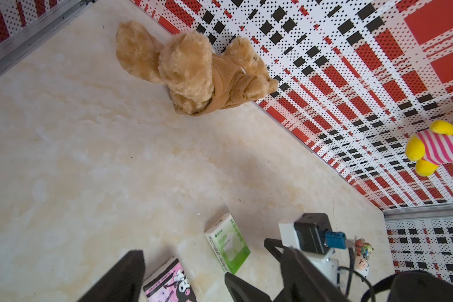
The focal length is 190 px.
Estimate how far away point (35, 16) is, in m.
0.333
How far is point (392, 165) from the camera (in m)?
0.635
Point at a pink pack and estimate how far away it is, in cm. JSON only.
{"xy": [168, 291], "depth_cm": 24.7}
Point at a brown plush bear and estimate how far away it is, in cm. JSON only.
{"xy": [229, 77], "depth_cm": 32.9}
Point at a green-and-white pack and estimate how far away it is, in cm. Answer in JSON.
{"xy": [223, 235], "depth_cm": 31.6}
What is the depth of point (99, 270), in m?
0.237
